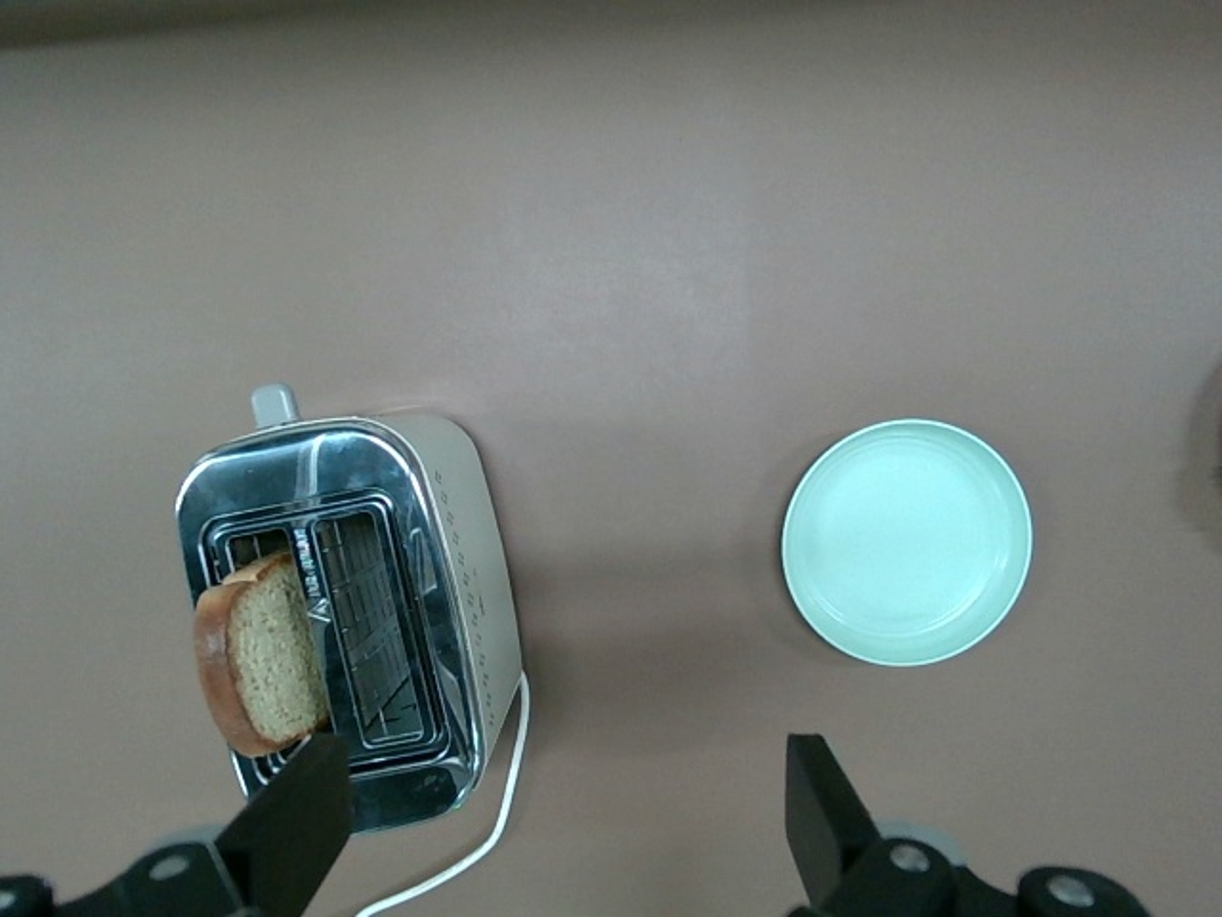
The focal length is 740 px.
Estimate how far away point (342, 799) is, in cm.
15.0
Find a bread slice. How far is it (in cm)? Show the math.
Location: (260, 677)
Edges: (236, 572), (278, 749)
Apparent span = sqrt((278 - 236)^2 + (749 - 572)^2) = 182 px
True span: about 10.1 cm
Distance from the camera = focal length * true span / apparent span = 740 * 10.1 / 182 = 41.1 cm
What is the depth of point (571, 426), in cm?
60.2
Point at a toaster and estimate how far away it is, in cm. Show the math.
Location: (375, 501)
Edges: (309, 420), (409, 823)
Apparent span = sqrt((409 - 309)^2 + (823 - 420)^2) = 415 px
True span: about 24.7 cm
Distance from the camera = focal length * true span / apparent span = 740 * 24.7 / 415 = 44.0 cm
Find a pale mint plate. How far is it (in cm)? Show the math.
Location: (905, 539)
Edges: (783, 542), (1032, 542)
Apparent span = 1032 - 783 = 249 px
True span: about 19.8 cm
Distance from the camera = focal length * true span / apparent span = 740 * 19.8 / 249 = 58.8 cm
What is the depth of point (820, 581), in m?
0.604
